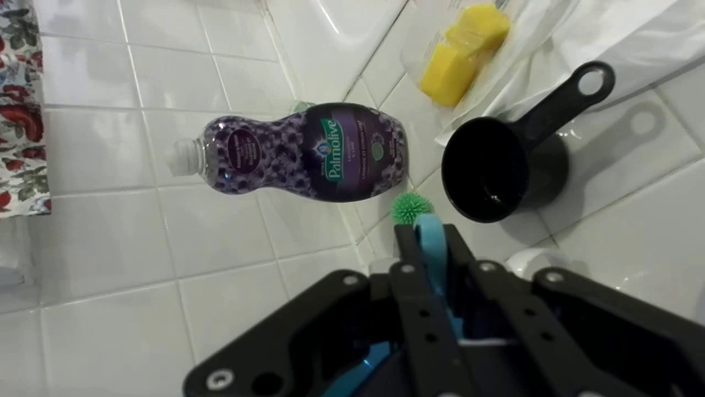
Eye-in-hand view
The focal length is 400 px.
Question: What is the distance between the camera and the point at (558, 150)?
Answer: Approx. 29.4 centimetres

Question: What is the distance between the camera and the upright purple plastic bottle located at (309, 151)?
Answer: Approx. 37.6 centimetres

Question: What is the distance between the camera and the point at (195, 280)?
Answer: Approx. 42.4 centimetres

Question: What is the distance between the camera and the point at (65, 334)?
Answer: Approx. 34.8 centimetres

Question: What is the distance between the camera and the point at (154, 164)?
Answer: Approx. 46.5 centimetres

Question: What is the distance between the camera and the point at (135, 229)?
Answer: Approx. 41.9 centimetres

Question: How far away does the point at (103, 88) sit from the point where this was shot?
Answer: Approx. 48.1 centimetres

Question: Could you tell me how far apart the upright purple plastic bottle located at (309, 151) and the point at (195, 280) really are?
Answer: Approx. 18.6 centimetres

